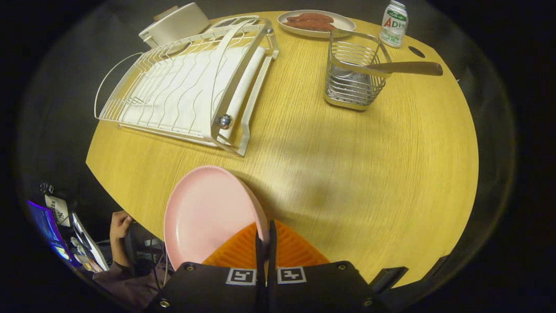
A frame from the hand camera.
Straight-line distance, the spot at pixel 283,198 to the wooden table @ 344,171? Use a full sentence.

The straight-line distance between the spot at pixel 283,198 and the wooden table @ 344,171 is 0.087 m.

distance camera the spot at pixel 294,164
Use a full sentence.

The spot at pixel 294,164 lies at roughly 0.216 m from the camera.

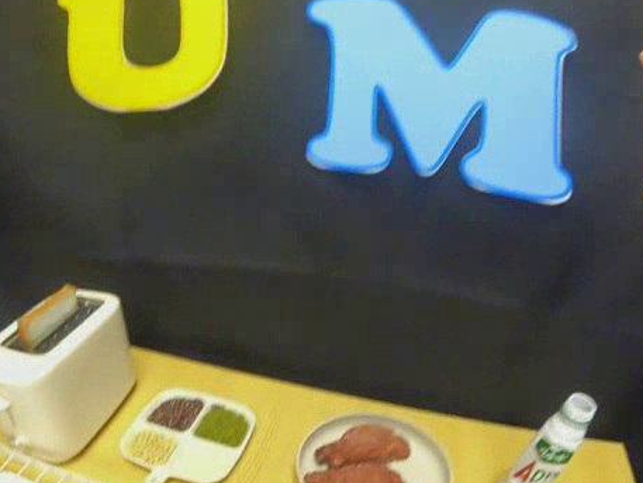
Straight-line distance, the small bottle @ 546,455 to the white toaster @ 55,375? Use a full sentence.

The straight-line distance between the small bottle @ 546,455 and the white toaster @ 55,375 is 0.557 m.

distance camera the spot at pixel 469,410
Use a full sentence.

The spot at pixel 469,410 lies at roughly 0.667 m from the camera.

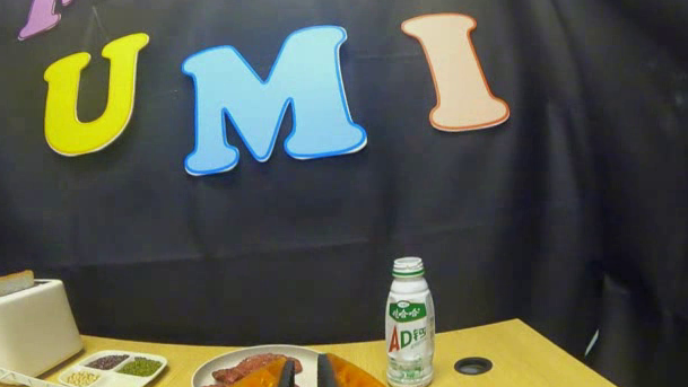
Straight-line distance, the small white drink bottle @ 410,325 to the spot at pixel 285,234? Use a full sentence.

The straight-line distance between the small white drink bottle @ 410,325 and the spot at pixel 285,234 is 0.318 m.

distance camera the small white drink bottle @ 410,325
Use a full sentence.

The small white drink bottle @ 410,325 lies at roughly 0.389 m from the camera.

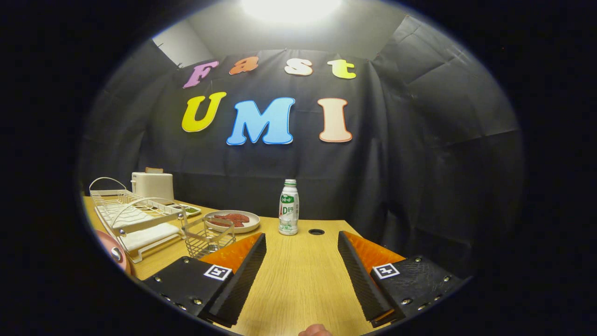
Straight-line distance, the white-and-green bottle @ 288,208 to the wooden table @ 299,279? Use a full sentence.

The straight-line distance between the white-and-green bottle @ 288,208 and the wooden table @ 299,279 is 0.256 m.

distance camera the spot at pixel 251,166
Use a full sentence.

The spot at pixel 251,166 lies at roughly 0.677 m from the camera.

